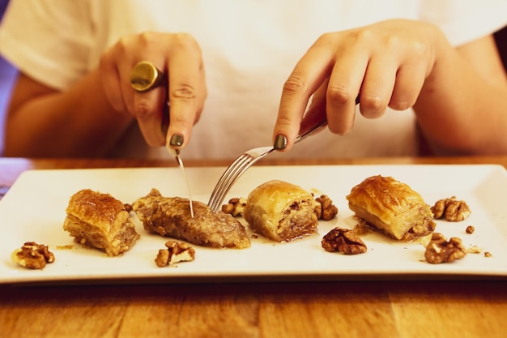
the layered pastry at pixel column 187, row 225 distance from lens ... 597 millimetres
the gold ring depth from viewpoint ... 671 millimetres
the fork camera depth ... 643 millimetres
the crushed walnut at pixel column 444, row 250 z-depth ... 559 millimetres
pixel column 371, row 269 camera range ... 534 millimetres
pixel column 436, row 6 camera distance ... 873 millimetres
